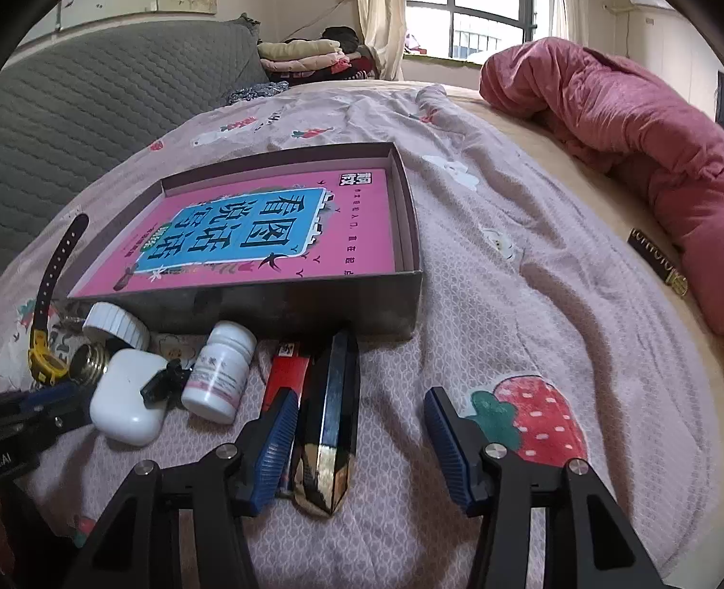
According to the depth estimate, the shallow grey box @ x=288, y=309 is 14cm from the camera.
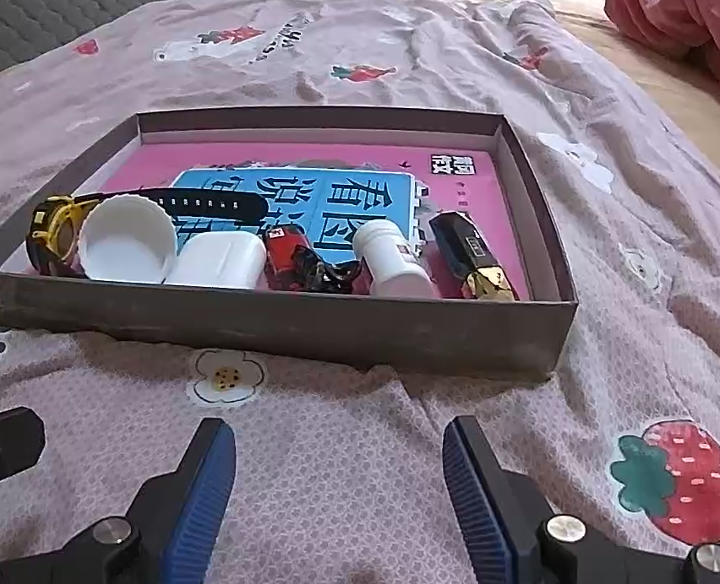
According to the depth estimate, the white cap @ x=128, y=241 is 24cm from the camera.
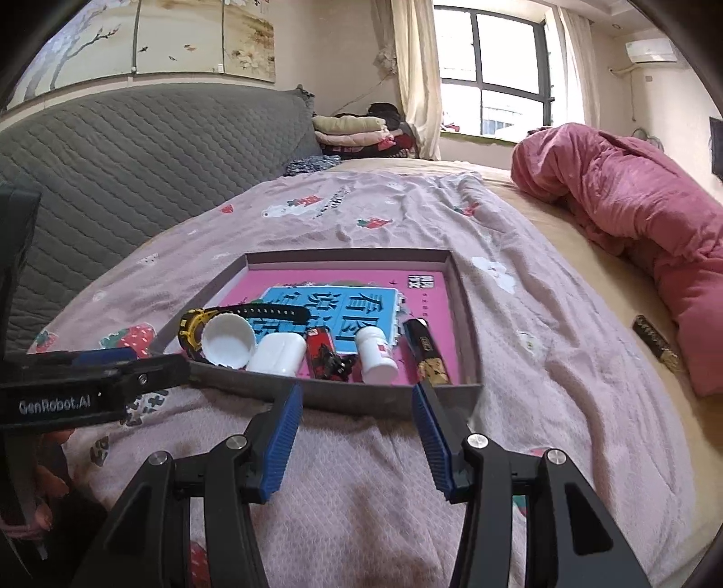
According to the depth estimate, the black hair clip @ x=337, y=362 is 21cm from the camera.
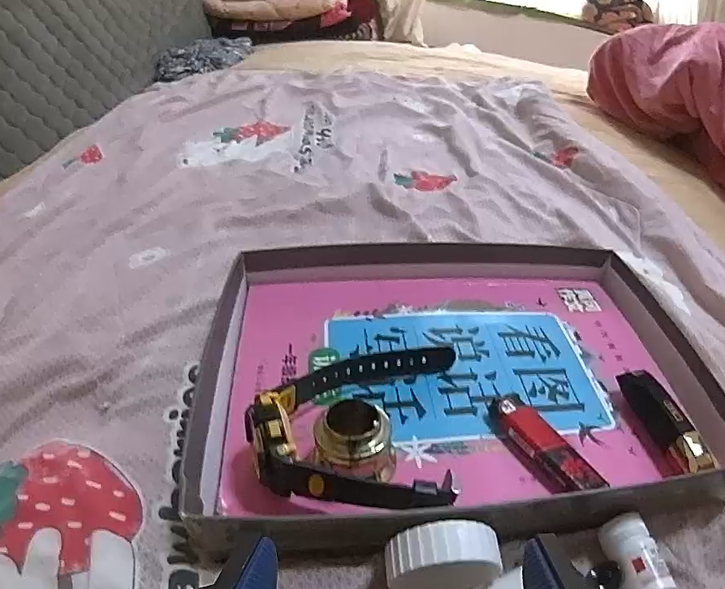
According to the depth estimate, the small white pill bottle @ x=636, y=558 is 18cm from the camera.
